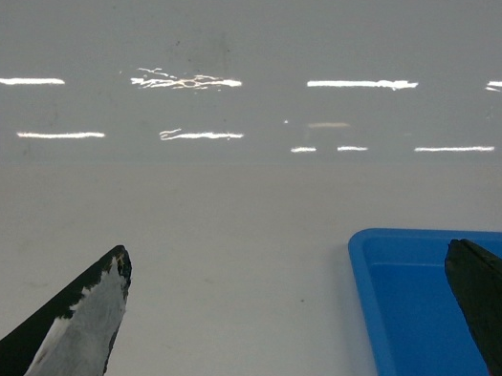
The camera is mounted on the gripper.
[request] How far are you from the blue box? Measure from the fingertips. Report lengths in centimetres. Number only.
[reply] 28.5
